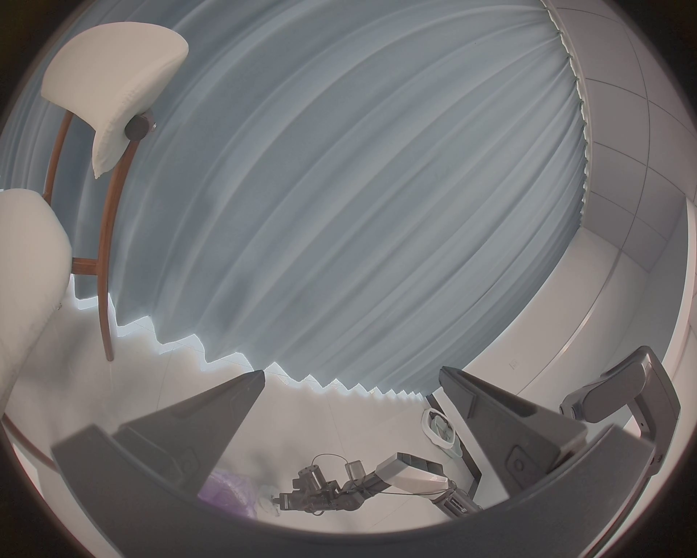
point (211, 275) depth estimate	0.474m
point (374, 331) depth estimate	0.821m
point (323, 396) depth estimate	0.936m
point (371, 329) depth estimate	0.812m
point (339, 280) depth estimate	0.601m
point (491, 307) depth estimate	1.082m
